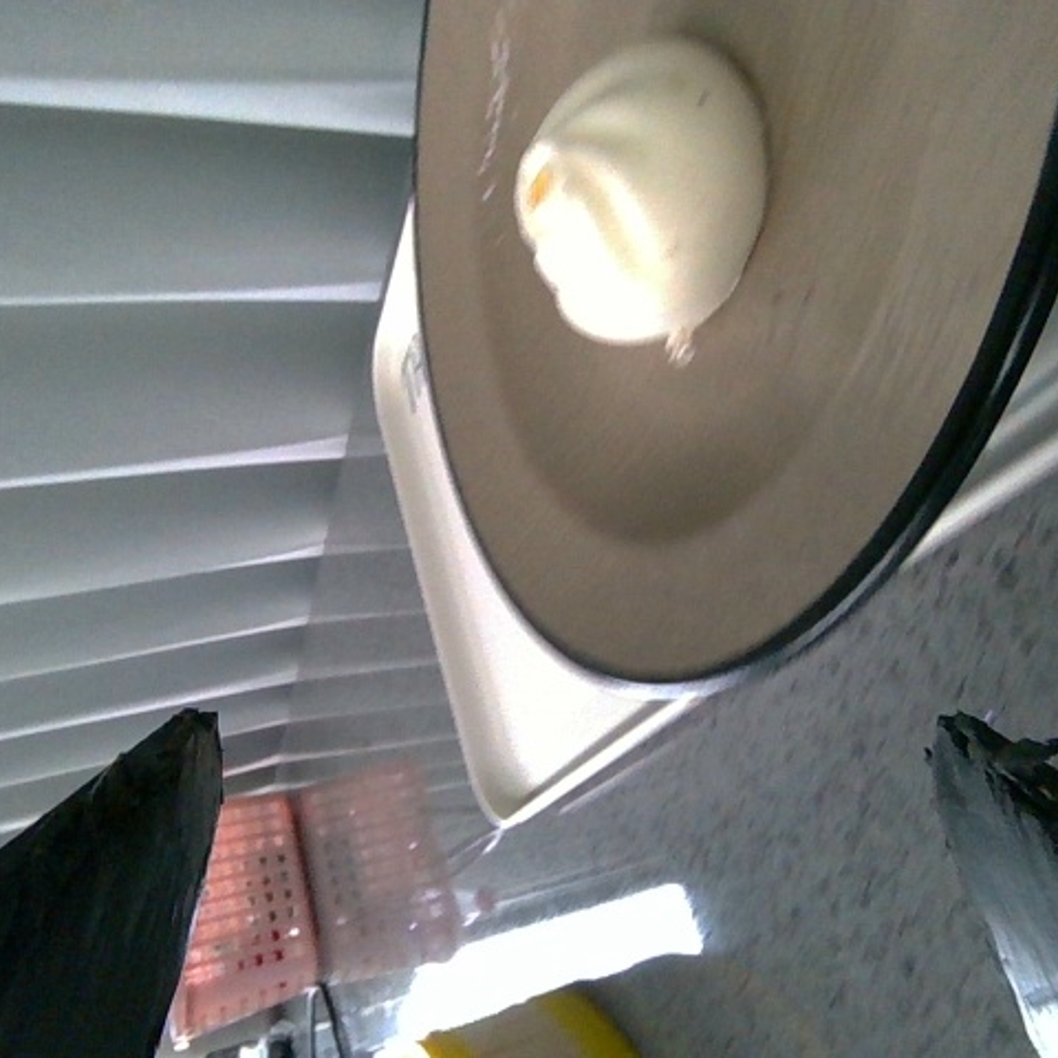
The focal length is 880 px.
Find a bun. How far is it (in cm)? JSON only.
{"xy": [642, 186], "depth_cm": 15.7}
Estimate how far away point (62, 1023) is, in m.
0.071
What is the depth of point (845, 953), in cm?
20.2
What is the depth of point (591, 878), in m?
0.329
